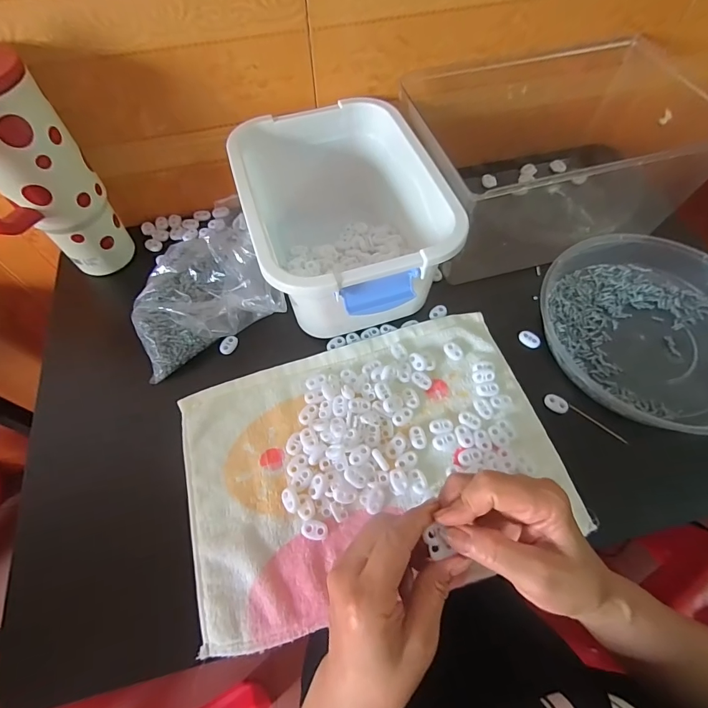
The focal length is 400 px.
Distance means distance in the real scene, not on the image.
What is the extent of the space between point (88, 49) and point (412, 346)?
0.421m

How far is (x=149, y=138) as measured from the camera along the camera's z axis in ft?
1.648

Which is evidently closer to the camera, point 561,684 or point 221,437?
point 561,684

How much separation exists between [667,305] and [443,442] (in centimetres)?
31.5

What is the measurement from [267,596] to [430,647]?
0.142 metres

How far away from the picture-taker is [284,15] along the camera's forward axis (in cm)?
38.5

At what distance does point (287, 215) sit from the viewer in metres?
0.505

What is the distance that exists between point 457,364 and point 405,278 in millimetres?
114

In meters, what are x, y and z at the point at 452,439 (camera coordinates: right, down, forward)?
(0.093, 0.081, 0.375)

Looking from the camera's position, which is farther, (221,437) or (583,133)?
(583,133)

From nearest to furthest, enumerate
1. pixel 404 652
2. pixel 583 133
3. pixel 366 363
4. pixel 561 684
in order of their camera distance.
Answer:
1. pixel 404 652
2. pixel 561 684
3. pixel 366 363
4. pixel 583 133

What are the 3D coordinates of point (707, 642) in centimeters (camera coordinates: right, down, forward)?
(24.0, 19.5, 26.9)

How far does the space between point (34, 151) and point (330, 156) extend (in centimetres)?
29.1

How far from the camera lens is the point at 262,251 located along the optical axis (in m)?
0.344

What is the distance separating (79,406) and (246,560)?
10.27 inches

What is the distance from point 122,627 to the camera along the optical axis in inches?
16.33

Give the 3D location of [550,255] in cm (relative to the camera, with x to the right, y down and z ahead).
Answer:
(24.0, -12.1, 48.6)

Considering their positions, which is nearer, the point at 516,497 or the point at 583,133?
the point at 516,497

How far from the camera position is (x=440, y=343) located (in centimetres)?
42.5

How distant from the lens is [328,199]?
50.5 centimetres

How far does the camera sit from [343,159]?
48.1cm

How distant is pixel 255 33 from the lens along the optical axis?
0.392 meters

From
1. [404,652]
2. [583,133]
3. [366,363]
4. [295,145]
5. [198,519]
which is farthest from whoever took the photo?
[583,133]
